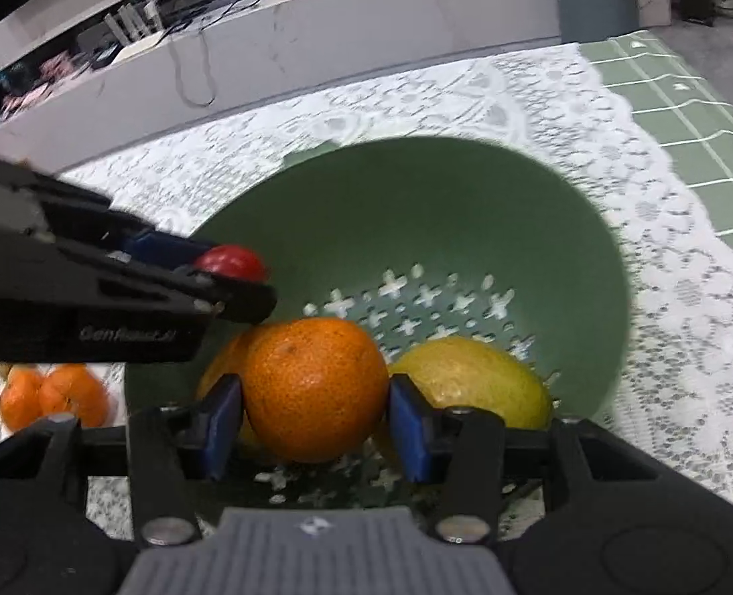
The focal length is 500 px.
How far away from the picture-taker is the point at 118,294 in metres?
0.140

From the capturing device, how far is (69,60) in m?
1.648

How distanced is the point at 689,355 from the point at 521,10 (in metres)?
1.440

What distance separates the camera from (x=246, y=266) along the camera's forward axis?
0.702 ft

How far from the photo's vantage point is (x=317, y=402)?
12.5 centimetres

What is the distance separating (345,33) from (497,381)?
147.2 centimetres

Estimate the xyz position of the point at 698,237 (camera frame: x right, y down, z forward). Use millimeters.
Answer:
(198, -32, 249)

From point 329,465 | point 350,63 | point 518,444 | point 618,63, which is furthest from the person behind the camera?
point 350,63

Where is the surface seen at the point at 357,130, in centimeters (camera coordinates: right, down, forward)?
(-0.6, -14.6, 42.2)

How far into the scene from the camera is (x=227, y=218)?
24.3cm

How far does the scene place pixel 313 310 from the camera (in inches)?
11.15

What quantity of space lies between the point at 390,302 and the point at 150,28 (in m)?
1.746

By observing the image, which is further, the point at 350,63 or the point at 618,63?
the point at 350,63

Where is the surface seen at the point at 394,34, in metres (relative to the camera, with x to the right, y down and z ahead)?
(0.101, -0.796, 1.380)

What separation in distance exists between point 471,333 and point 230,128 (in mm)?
374

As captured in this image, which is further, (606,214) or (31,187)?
(606,214)

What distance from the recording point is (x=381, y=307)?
0.281 m

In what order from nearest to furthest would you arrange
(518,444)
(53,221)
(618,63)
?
1. (518,444)
2. (53,221)
3. (618,63)

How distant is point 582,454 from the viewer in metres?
0.082

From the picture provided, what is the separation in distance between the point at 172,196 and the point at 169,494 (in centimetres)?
42.0

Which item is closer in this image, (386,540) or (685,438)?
(386,540)

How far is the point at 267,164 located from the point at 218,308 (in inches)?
10.95

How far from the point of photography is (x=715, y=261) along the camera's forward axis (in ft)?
0.771
